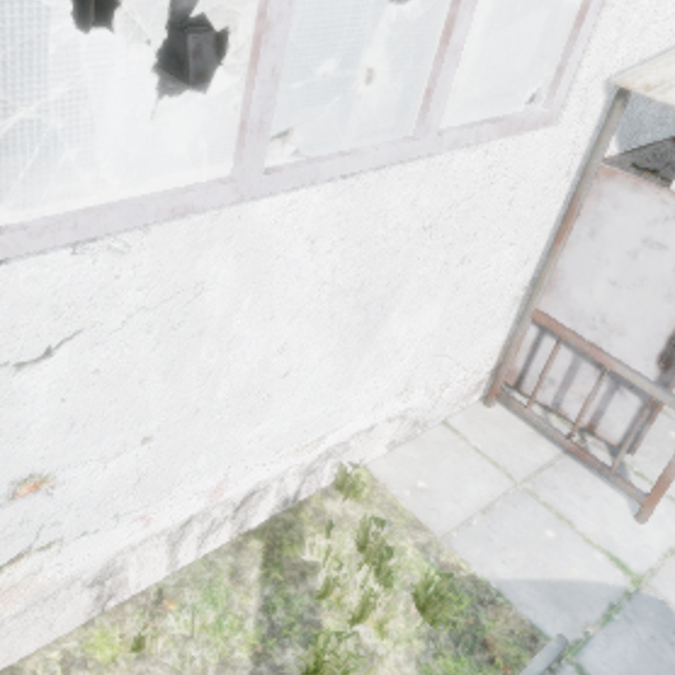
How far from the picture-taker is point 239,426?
4.61 meters

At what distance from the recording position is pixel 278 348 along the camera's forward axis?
4.43 m

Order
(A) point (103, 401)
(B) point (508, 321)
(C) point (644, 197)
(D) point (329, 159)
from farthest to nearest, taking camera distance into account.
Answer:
(B) point (508, 321)
(C) point (644, 197)
(D) point (329, 159)
(A) point (103, 401)

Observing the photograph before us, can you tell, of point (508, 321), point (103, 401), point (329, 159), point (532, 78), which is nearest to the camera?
point (103, 401)

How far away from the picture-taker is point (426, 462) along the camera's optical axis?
21.1ft

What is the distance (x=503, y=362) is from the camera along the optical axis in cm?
689

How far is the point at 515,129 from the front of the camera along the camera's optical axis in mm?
4991

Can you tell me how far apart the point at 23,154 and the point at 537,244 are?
6.05 metres

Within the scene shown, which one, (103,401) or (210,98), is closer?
(103,401)

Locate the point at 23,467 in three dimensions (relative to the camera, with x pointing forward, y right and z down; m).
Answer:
(3.48, -1.46, 0.59)

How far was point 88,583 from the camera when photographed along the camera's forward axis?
4.44 meters

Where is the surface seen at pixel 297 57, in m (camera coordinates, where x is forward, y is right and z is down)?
(13.58, -0.76, -5.09)

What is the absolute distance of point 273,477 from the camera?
5.30m

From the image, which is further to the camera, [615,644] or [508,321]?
[508,321]

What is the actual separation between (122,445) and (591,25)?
148 inches

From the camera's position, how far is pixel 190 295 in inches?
142

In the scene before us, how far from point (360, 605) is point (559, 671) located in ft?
4.34

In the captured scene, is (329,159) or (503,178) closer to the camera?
(329,159)

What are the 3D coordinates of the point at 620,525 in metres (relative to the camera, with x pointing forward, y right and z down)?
(6.43, 2.06, 1.36)

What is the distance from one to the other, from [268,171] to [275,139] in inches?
286

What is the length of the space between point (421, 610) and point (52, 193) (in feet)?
18.8

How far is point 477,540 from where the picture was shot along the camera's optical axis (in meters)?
5.95

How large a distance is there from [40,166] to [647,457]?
689cm
